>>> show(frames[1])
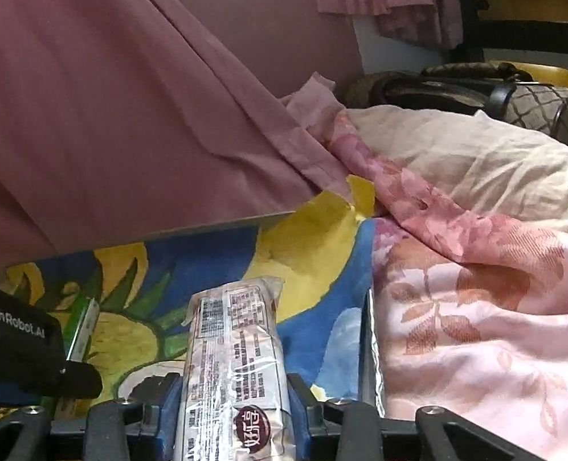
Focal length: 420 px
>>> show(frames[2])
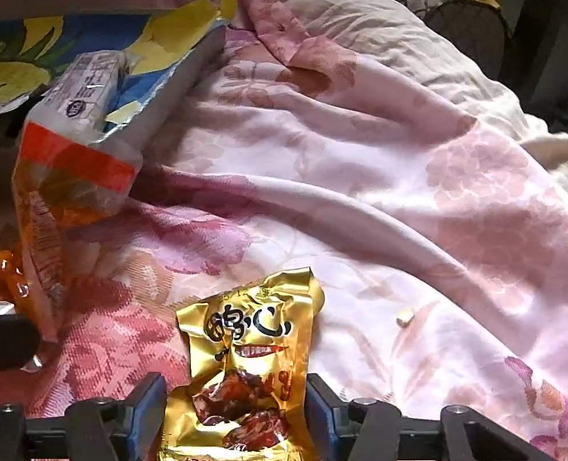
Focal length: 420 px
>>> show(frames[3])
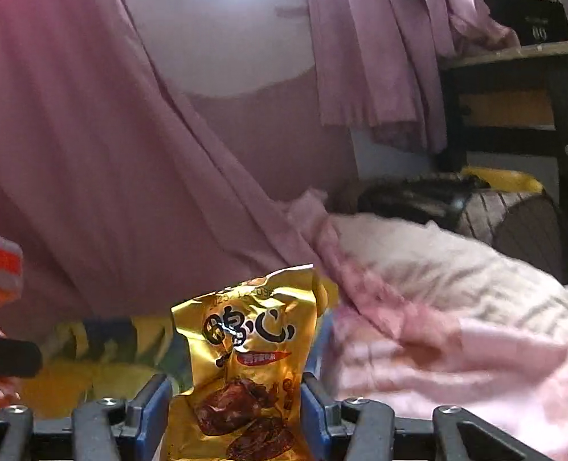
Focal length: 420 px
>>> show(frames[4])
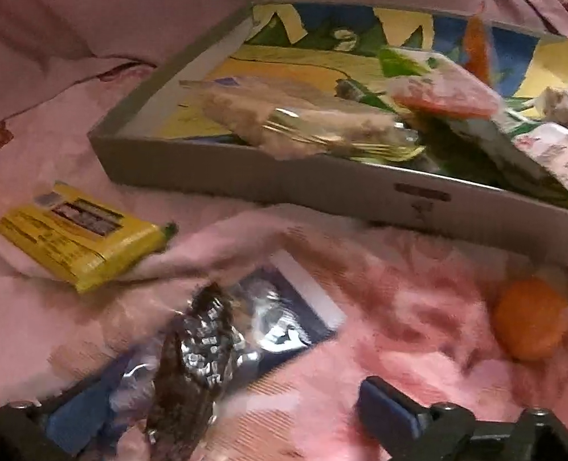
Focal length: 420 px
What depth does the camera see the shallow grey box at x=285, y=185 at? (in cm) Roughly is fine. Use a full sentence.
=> In camera coordinates, the shallow grey box at x=285, y=185 has a depth of 20 cm.
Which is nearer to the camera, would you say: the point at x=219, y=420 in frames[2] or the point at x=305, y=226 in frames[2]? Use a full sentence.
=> In the depth comparison of the point at x=219, y=420 in frames[2] and the point at x=305, y=226 in frames[2], the closer one is the point at x=219, y=420 in frames[2].
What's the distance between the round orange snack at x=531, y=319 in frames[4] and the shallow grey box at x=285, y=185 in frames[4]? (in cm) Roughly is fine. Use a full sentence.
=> The estimated distance from the shallow grey box at x=285, y=185 in frames[4] to the round orange snack at x=531, y=319 in frames[4] is 12 cm.
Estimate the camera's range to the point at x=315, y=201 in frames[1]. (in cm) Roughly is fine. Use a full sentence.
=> The scene depth at the point at x=315, y=201 in frames[1] is 30 cm.
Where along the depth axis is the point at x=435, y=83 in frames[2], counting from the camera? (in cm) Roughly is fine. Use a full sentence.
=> The depth of the point at x=435, y=83 in frames[2] is 28 cm.
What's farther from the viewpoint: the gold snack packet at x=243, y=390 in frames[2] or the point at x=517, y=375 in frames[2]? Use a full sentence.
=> Between the gold snack packet at x=243, y=390 in frames[2] and the point at x=517, y=375 in frames[2], the object deeper in the scene is the point at x=517, y=375 in frames[2].
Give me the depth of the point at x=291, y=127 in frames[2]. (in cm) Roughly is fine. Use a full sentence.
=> Relative to the camera, the point at x=291, y=127 in frames[2] sits at a depth of 28 cm.
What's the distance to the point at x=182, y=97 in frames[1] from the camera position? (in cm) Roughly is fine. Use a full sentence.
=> The point at x=182, y=97 in frames[1] lies at roughly 42 cm from the camera.
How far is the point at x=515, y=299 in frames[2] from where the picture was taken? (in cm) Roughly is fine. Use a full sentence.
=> From the look of it, the point at x=515, y=299 in frames[2] is 20 cm from the camera.
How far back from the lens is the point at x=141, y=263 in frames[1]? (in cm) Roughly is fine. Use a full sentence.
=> The point at x=141, y=263 in frames[1] appears at a camera distance of 34 cm.
